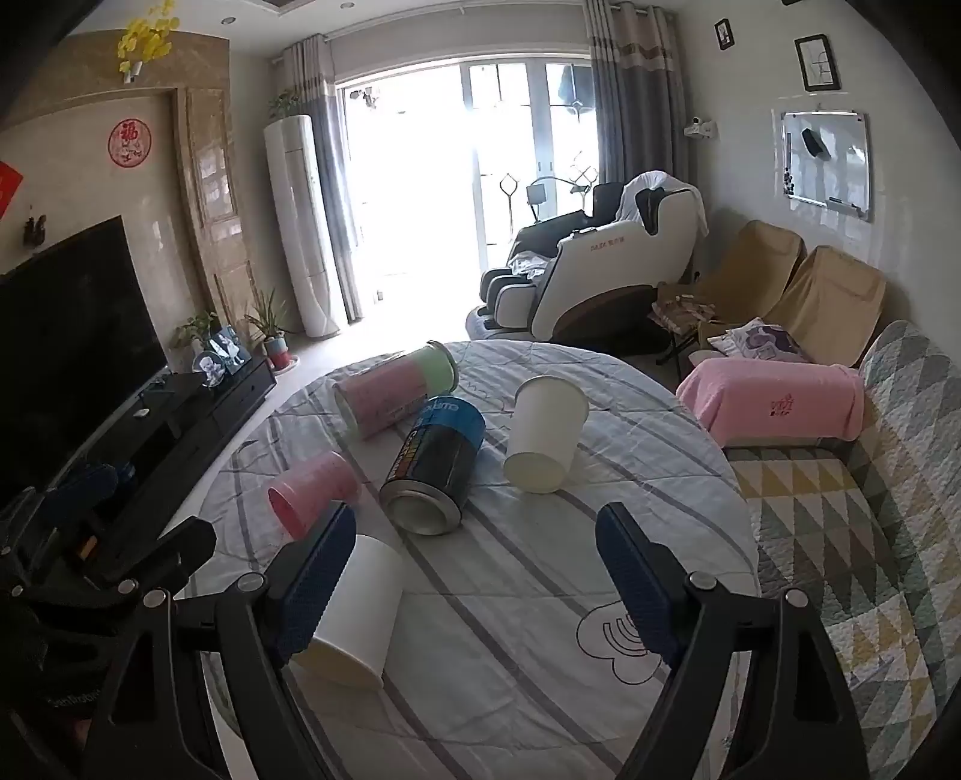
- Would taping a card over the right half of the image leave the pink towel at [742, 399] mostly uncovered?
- No.
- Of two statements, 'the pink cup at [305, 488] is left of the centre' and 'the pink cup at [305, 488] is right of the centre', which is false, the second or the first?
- The second.
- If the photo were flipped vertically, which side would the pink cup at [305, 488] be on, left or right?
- Left.
